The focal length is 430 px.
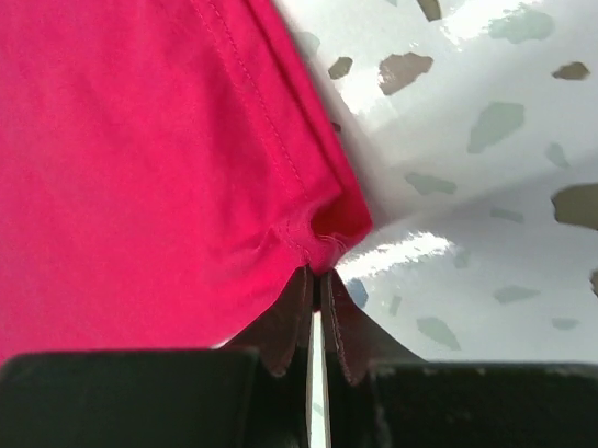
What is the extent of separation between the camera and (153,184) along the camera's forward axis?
21.5 centimetres

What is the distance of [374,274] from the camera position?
0.586 feet

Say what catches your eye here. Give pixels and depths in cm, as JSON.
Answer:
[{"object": "magenta t-shirt", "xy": [104, 121], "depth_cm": 21.9}]

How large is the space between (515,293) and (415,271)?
0.037 meters

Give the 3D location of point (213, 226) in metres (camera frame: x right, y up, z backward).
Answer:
(-0.039, -0.001, -0.202)

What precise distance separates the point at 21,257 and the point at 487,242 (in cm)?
30.3

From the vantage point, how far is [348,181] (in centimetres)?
16.4

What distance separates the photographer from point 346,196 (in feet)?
0.544

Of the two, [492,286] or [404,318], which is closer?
[492,286]

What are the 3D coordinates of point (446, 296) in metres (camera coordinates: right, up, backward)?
(0.057, -0.028, -0.164)

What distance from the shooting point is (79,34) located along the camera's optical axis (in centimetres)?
20.8

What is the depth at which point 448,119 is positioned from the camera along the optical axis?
14.0cm

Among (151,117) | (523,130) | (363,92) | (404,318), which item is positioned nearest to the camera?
(523,130)

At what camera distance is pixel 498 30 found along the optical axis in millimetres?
123

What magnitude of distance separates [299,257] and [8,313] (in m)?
0.289

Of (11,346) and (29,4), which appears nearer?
(29,4)

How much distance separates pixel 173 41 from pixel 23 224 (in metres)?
0.186

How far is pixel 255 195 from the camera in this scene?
185 millimetres
